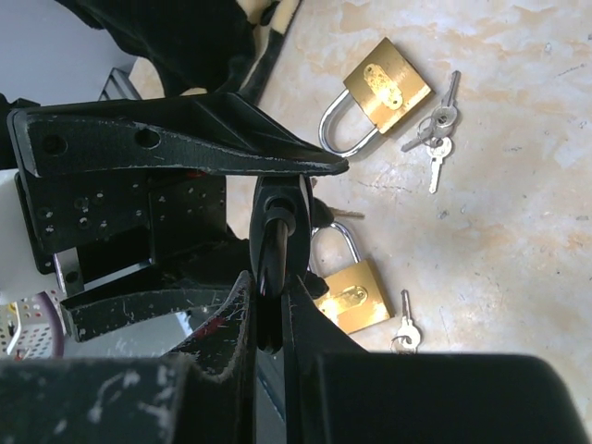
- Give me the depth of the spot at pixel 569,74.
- 10.2 inches
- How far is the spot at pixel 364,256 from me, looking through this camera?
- 13.4 inches
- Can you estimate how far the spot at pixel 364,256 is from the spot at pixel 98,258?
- 8.4 inches
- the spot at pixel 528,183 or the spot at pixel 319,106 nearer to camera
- the spot at pixel 528,183
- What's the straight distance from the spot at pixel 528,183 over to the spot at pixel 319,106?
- 7.6 inches
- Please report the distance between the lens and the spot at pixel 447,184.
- 11.9 inches
